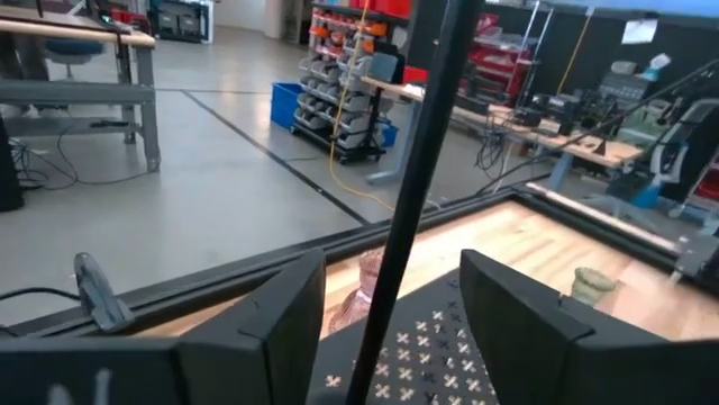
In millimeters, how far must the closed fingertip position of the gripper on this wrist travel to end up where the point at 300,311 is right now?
40

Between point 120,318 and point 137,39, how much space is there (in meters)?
2.36

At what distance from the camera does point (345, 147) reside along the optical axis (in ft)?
10.85

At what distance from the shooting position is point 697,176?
3.35 m

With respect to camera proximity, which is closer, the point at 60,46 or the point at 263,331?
the point at 263,331

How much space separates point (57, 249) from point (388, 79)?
7.435 ft

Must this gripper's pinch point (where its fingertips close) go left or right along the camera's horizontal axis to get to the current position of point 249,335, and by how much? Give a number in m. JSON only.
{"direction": "left", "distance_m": 0.029}

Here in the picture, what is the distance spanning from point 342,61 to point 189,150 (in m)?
1.48

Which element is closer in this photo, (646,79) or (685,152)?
(685,152)

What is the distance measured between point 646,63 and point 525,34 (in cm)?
147.2

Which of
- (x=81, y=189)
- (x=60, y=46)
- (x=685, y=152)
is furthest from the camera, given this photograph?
(x=685, y=152)

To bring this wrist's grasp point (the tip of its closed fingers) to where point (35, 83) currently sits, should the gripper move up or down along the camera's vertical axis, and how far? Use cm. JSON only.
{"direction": "up", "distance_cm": 66.3}

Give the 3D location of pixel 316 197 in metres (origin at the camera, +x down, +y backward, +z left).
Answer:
(-0.065, -2.634, 0.333)

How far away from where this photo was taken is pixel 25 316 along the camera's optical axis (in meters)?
1.27

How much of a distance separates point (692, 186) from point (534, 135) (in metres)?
2.51

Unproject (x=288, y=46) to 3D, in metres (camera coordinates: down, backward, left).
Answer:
(-2.919, -6.631, 1.359)

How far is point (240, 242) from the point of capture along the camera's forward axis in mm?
1966

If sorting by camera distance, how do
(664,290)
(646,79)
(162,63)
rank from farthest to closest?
(162,63) → (646,79) → (664,290)

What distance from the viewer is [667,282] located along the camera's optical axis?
23.45 inches

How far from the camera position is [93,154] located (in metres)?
2.53

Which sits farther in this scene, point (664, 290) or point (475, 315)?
point (664, 290)

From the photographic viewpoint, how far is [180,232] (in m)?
1.94

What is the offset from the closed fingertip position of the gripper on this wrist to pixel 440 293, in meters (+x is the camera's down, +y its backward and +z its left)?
(0.038, -0.129, -0.041)

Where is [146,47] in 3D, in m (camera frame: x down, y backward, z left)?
(-0.968, -2.201, 1.318)

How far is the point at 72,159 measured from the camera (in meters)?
2.41

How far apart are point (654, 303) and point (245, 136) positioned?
345.8cm

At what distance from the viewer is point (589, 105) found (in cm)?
211.9
